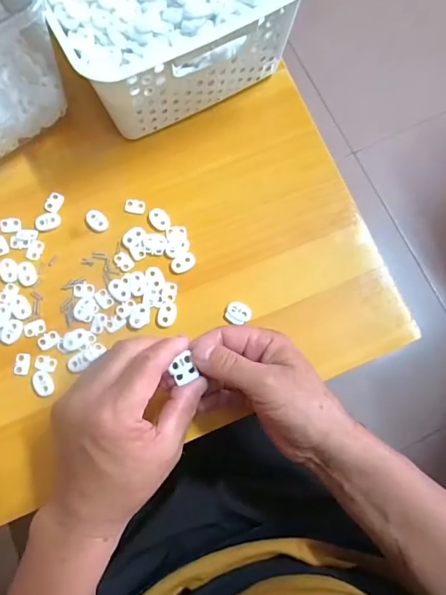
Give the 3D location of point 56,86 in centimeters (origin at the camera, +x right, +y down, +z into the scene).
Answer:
(-14.7, -18.7, 38.7)

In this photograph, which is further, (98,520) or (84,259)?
(84,259)

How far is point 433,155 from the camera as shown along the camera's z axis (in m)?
1.003

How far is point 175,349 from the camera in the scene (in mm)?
310

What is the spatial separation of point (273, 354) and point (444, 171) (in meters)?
0.893

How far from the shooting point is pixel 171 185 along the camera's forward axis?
42.1 cm

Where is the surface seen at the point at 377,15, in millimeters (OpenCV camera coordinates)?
(441, -804, 1247)

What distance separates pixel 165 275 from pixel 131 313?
0.047 metres

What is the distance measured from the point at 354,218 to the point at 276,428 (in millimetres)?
215

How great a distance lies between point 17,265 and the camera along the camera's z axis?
39.7 cm

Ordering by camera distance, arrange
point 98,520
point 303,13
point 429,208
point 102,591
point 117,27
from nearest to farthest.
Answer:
point 98,520 → point 117,27 → point 102,591 → point 429,208 → point 303,13

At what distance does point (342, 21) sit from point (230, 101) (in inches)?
42.99

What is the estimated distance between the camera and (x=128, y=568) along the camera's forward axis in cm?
40.8

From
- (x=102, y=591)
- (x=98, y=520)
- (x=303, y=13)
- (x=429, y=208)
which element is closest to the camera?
(x=98, y=520)

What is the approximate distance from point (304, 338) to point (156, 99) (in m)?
0.245

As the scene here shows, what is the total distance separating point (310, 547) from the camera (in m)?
0.393

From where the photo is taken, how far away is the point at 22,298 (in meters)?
0.393

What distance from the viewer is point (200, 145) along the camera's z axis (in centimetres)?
43.1

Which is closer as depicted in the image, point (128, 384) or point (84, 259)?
point (128, 384)

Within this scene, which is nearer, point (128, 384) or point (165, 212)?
point (128, 384)

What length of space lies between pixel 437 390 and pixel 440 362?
59 millimetres

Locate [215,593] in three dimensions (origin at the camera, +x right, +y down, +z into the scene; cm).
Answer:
(-0.7, 26.7, 39.3)

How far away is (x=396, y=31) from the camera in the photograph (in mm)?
1237
